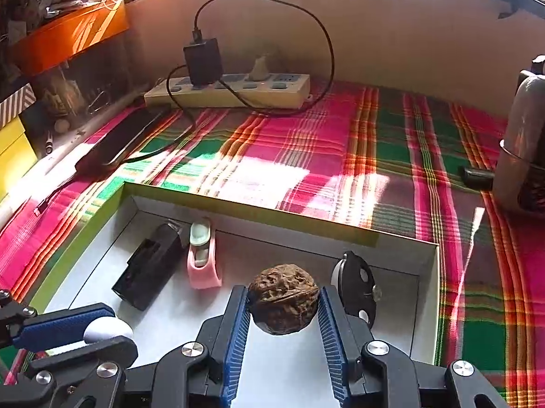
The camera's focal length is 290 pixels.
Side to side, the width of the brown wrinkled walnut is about three centimetres.
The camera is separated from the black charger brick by thirty-five centimetres.
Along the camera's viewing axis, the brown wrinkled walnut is eleven centimetres out.
